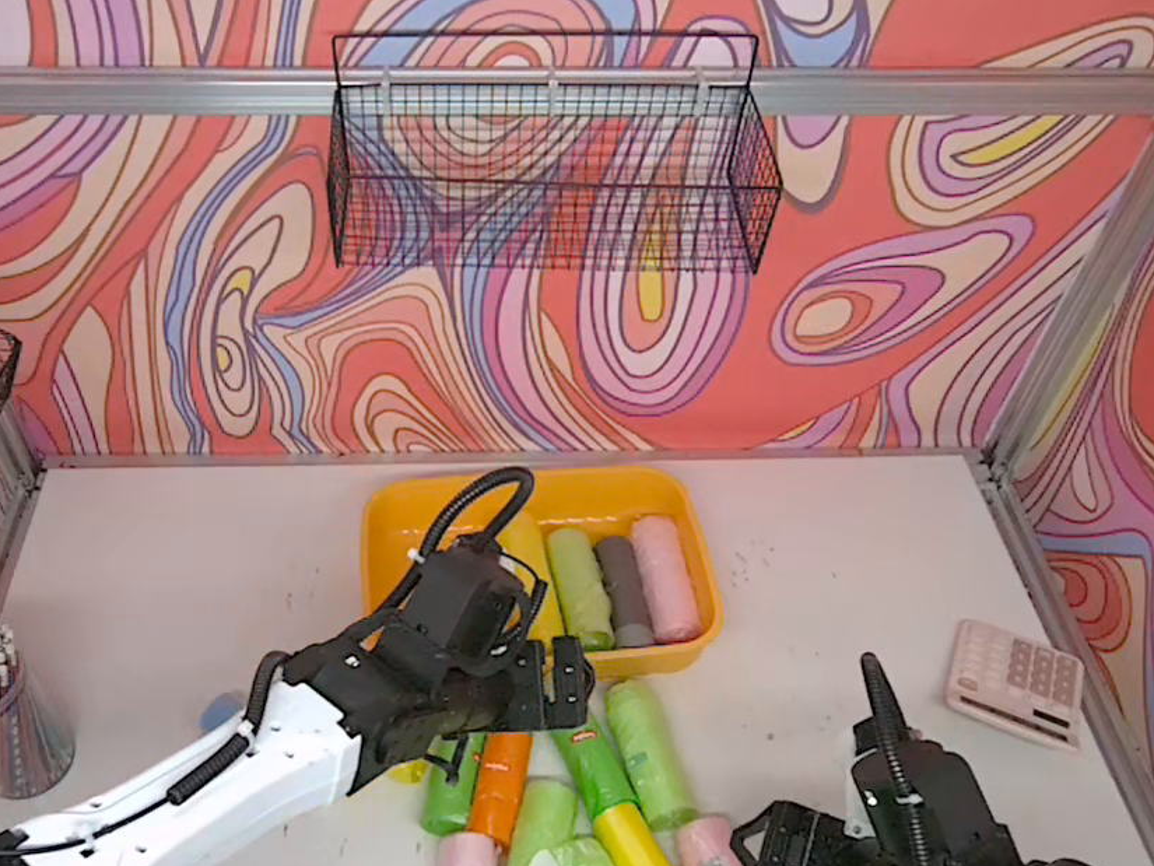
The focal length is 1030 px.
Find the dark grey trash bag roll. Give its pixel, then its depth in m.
(620, 574), 1.068 m
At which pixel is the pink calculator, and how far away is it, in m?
(1038, 690), 0.999 m
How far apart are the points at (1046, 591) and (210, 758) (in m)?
1.02
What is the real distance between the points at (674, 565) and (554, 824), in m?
0.33
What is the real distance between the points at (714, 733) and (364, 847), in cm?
35.0
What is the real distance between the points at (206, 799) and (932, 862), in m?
0.41
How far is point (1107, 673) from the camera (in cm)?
108.0
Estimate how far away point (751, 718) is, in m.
1.01
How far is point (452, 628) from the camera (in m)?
0.62
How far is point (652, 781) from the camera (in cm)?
91.4
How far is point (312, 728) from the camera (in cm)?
54.9
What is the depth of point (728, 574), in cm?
112.0
